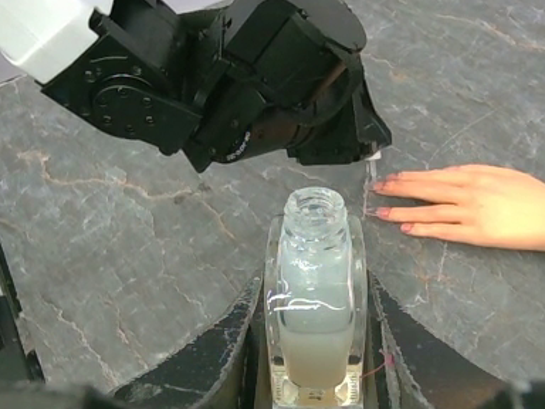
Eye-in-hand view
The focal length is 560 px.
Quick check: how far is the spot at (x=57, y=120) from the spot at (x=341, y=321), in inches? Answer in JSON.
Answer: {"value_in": 22.9}
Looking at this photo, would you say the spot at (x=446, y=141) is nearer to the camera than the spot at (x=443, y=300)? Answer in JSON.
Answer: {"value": false}
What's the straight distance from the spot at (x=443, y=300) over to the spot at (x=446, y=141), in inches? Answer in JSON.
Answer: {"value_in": 7.1}
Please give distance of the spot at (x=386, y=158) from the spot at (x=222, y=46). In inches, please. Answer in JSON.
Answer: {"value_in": 10.8}
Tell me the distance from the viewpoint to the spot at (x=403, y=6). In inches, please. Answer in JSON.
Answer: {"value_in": 27.3}
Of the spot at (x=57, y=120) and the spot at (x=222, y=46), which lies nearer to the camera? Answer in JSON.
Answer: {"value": "spot at (x=222, y=46)"}
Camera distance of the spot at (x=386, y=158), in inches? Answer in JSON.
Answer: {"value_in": 21.3}
